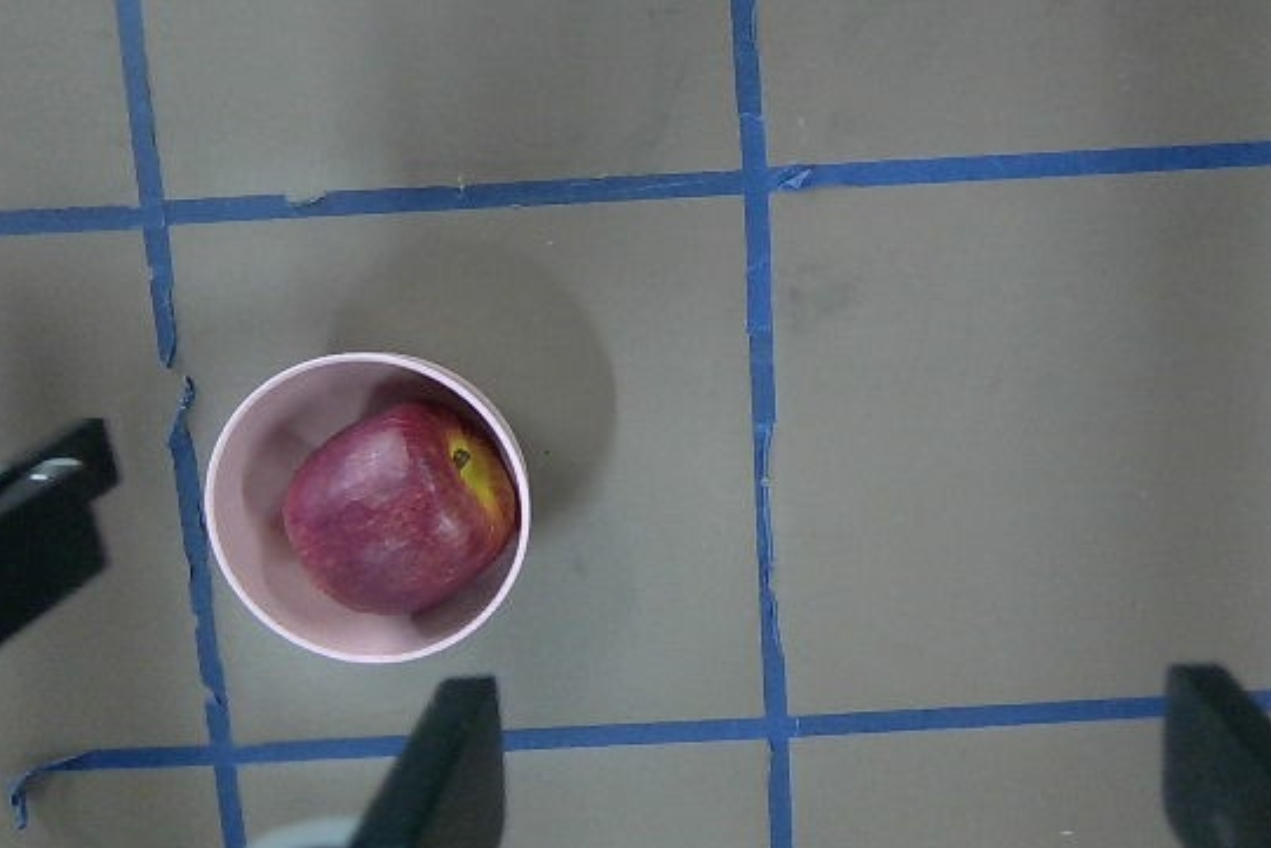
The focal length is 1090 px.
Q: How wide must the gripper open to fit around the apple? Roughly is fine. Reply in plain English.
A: 8 cm or so.
